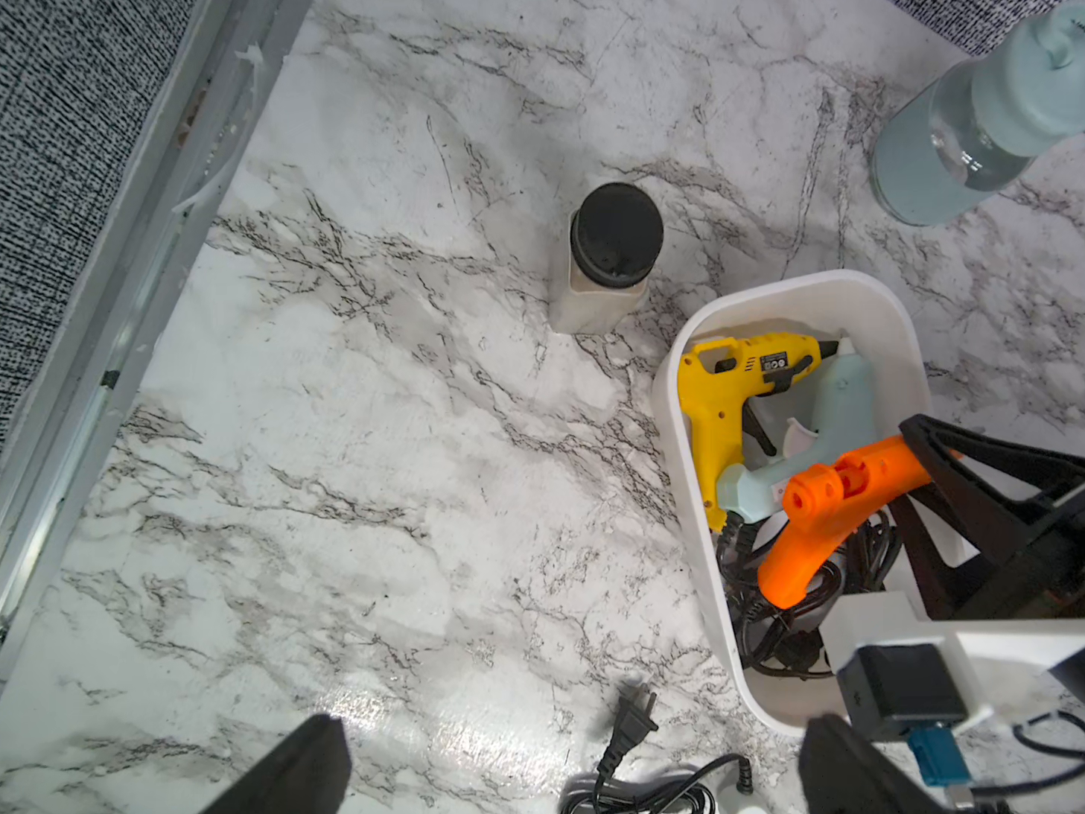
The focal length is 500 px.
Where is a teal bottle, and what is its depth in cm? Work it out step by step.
Position in the image: (1013, 100)
Endpoints: (962, 62), (1031, 161)
Size in pixels = √((1031 − 962)² + (161 − 62)²) = 121 px
Physical size ≈ 6.9 cm
Depth = focal length × physical size ÷ size in pixels = 500 × 6.9 ÷ 121 = 28.5 cm
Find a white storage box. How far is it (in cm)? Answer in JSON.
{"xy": [840, 302], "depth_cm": 30.7}
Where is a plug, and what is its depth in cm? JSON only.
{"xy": [636, 724], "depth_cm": 32.2}
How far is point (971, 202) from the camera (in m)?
0.33
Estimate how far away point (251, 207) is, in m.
0.30
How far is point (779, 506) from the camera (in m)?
0.28
